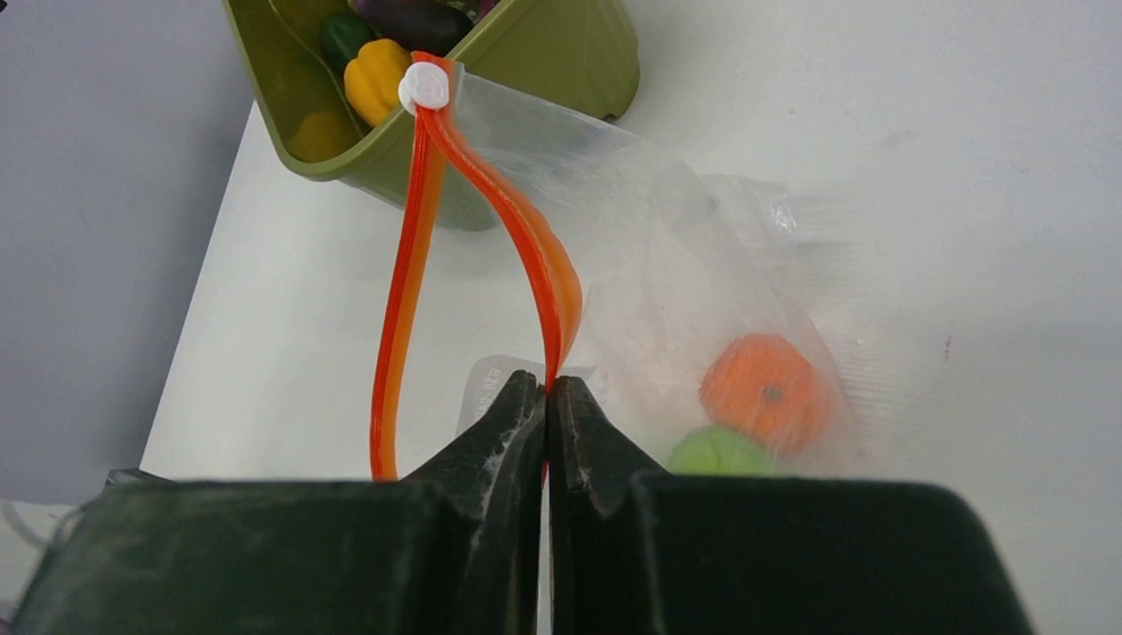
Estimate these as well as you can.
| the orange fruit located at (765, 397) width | 7.4 cm |
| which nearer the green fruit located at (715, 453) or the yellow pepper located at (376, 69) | the green fruit |
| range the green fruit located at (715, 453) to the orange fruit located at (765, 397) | 4.8 cm |
